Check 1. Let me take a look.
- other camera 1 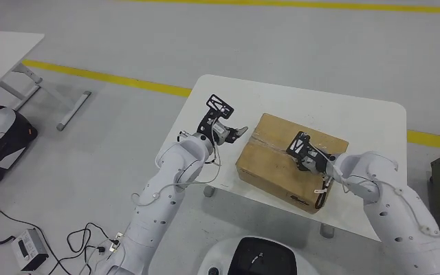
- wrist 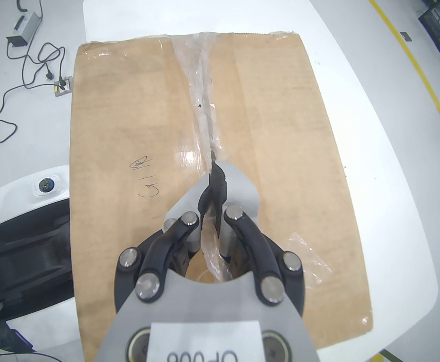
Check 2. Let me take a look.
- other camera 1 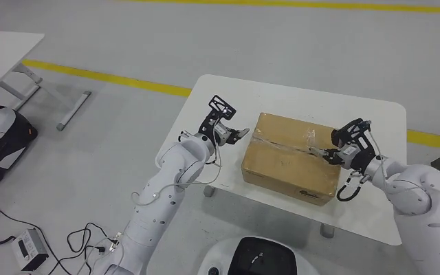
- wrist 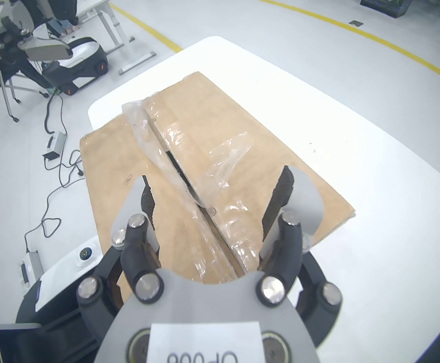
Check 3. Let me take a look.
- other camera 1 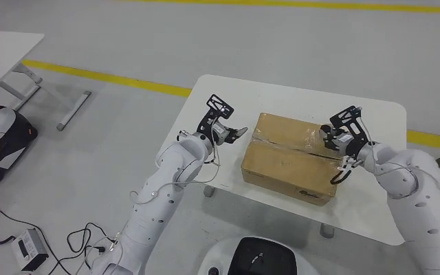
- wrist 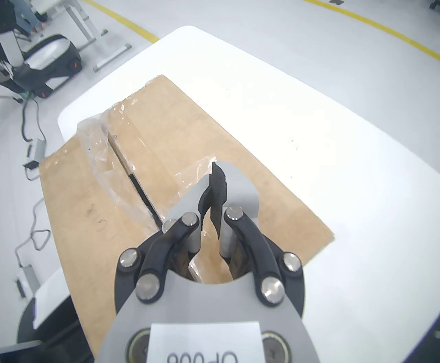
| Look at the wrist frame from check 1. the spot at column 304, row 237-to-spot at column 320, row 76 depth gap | 22.5 cm. |
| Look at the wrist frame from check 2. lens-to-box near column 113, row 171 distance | 22.4 cm. |
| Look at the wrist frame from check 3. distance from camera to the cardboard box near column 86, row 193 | 20.0 cm. |
